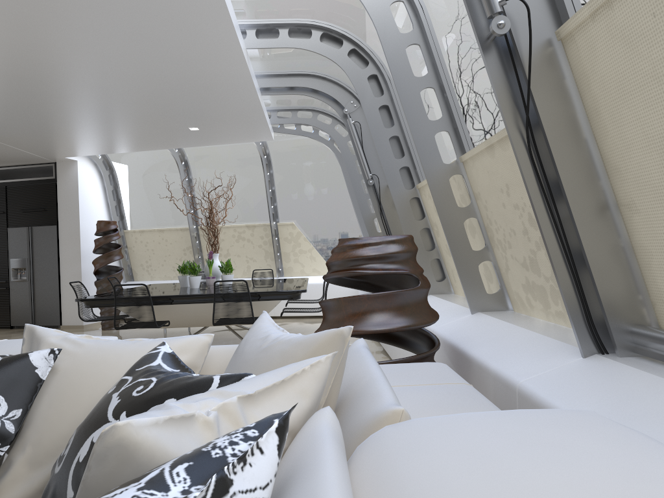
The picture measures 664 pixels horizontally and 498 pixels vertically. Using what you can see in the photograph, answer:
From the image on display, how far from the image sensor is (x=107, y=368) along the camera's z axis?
1.67 m

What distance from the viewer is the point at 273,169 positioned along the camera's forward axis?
33.5 ft

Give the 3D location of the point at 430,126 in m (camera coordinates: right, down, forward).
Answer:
(0.64, -0.79, 3.72)

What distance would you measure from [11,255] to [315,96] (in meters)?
6.76

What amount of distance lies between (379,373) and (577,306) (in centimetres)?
110

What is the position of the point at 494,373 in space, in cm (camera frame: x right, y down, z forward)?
(69, 53, 246)

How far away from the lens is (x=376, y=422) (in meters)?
1.13

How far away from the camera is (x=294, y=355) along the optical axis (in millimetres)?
1431

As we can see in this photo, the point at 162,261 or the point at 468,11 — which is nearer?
the point at 468,11

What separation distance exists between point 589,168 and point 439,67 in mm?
1806

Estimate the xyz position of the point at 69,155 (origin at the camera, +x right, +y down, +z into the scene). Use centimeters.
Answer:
(-432, -153, 947)

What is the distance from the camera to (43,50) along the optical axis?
4.72 m

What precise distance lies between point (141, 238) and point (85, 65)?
20.5ft

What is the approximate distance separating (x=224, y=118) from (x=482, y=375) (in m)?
5.58

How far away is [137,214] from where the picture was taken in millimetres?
10974

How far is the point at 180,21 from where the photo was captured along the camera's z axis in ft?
13.9

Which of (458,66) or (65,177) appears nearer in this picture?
(458,66)

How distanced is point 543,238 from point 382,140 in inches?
127

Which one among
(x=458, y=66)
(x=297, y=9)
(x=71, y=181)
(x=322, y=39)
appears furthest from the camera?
(x=71, y=181)

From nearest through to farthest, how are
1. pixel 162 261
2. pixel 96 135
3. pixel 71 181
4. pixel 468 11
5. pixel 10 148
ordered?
pixel 468 11
pixel 96 135
pixel 10 148
pixel 71 181
pixel 162 261

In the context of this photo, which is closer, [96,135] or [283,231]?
[96,135]

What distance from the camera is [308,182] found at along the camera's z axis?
33.3 ft

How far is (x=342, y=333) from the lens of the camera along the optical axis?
1.40m
